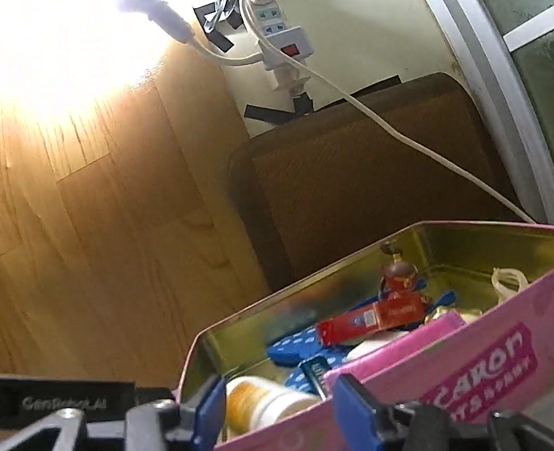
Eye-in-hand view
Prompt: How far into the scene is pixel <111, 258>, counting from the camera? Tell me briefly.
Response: 55.6 cm or so.

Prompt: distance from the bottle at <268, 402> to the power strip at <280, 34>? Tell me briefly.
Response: The distance is about 42.7 cm.

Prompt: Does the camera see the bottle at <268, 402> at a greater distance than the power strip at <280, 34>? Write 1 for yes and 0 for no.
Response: 0

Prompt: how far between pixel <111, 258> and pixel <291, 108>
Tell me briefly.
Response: approx 31.2 cm

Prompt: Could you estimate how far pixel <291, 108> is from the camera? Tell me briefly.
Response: Its depth is about 56.9 cm.

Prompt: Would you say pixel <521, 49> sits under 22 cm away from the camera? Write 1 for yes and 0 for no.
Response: 0

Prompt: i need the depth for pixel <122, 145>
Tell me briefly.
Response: The camera is 54.6 cm from pixel <122, 145>.

